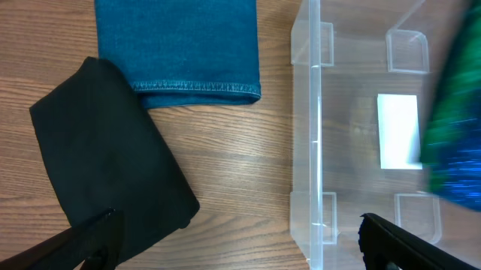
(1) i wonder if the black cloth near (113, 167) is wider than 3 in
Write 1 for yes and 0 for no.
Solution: 1
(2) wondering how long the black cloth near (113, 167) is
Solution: 22.5 cm
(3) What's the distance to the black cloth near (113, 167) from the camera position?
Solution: 29.7 cm
